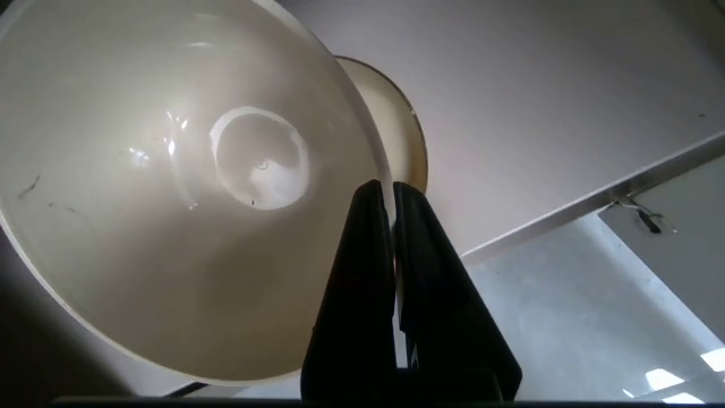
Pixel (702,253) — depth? Approx. 12.3 in.
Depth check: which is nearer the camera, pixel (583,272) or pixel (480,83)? Pixel (480,83).
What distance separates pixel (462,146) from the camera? Approx. 10.0 in.
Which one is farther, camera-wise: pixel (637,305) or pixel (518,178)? Pixel (637,305).
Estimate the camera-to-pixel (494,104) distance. Approx. 9.9 in.
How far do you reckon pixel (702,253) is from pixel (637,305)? Approx. 9.0 in.
